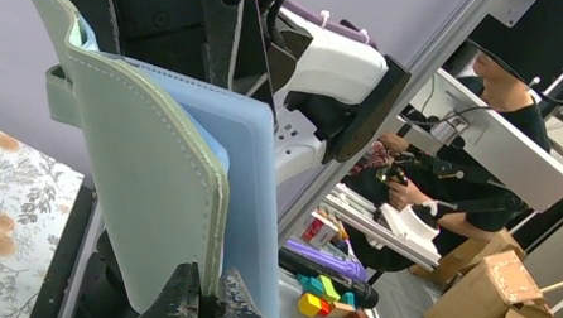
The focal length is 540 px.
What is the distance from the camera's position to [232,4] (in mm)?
213

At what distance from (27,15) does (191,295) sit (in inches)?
28.80

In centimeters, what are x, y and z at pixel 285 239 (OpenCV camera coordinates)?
(0.5, 13.8, 93.2)

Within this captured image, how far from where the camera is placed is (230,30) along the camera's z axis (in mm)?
209

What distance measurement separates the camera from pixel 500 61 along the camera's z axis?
3.054ft

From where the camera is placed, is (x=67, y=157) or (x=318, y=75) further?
(x=67, y=157)

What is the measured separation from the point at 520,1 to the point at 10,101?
794 millimetres

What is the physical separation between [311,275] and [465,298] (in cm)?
258.2

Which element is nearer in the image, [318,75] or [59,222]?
[318,75]

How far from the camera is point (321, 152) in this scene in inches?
23.34

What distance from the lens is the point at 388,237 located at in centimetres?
144.0

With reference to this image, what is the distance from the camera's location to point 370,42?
0.81 meters

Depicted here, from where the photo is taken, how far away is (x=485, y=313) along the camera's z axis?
307.1cm

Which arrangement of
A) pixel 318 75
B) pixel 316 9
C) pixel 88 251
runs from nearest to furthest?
pixel 318 75
pixel 88 251
pixel 316 9

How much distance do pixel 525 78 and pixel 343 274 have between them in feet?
1.46

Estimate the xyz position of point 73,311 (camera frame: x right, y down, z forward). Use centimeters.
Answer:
(-22.6, 16.5, 55.7)

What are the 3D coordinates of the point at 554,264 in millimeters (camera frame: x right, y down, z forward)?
(2183, 863, 4597)

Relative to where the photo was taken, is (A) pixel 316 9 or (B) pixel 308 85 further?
(A) pixel 316 9

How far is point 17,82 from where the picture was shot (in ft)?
2.50

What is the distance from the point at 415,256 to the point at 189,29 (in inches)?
53.31

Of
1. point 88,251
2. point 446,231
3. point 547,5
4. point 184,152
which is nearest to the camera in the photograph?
point 184,152

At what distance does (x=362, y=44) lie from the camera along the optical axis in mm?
528

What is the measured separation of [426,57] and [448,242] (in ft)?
3.27
